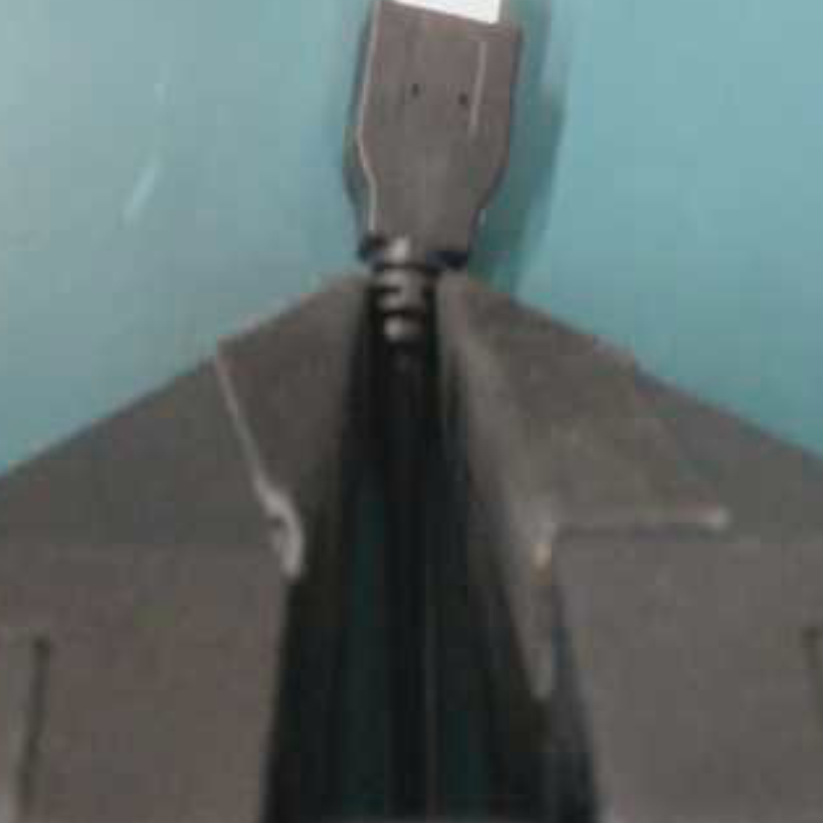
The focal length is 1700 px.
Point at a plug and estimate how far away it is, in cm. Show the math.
Position in the image: (440, 48)
Edge pixels: (360, 77), (512, 99)
Size in pixels = sqrt((512 - 360)**2 + (99 - 77)**2) = 154 px
Real size ~ 1.5 cm
Distance from the camera = focal length * real size / size in pixels = 1700 * 1.5 / 154 = 16.6 cm
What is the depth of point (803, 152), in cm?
15.3
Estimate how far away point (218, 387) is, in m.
0.116
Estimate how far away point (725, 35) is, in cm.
15.7
